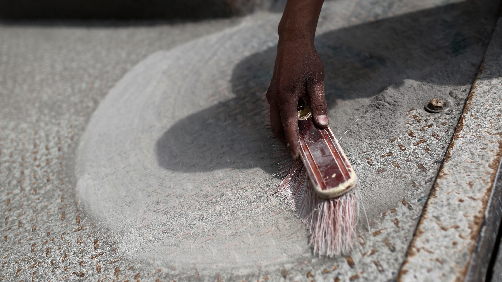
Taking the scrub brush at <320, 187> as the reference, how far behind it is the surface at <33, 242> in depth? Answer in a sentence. Behind the scrub brush at <320, 187>, at a greater camera distance, sits the surface at <33, 242>, by 9.7 centimetres.
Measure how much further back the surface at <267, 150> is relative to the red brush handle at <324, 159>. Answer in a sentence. Taking the red brush handle at <324, 159> as the reference, the surface at <267, 150> is farther away by 11.3 centimetres.
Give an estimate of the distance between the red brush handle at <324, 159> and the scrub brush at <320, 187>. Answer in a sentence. The distance separating the red brush handle at <324, 159> and the scrub brush at <320, 187> is roughly 5.0 centimetres.
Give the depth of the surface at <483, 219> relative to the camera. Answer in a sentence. Relative to the camera, the surface at <483, 219> sits at a depth of 52.6 centimetres.
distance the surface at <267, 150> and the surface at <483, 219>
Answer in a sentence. A straight line from the surface at <267, 150> to the surface at <483, 219> would be 33.7 centimetres long.
